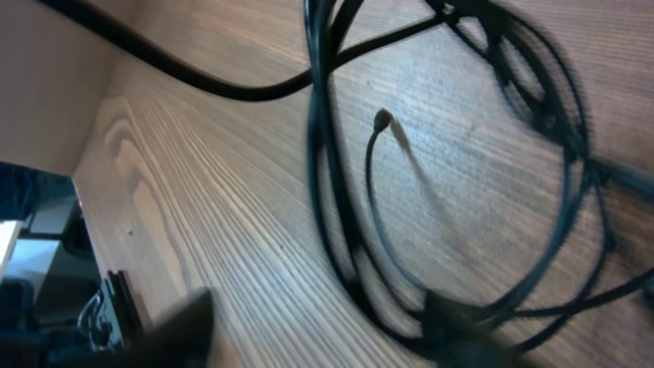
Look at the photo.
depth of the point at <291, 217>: 11 inches.
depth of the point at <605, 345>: 6 inches.
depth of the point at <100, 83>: 26 inches.
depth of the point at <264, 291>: 11 inches.
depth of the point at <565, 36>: 7 inches.
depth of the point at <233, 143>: 14 inches.
